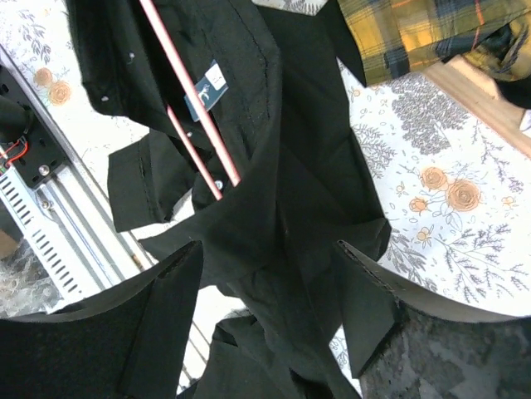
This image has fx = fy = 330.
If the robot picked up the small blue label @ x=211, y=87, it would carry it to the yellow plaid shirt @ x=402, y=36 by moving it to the right in the frame.
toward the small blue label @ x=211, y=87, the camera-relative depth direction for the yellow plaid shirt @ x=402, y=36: closer
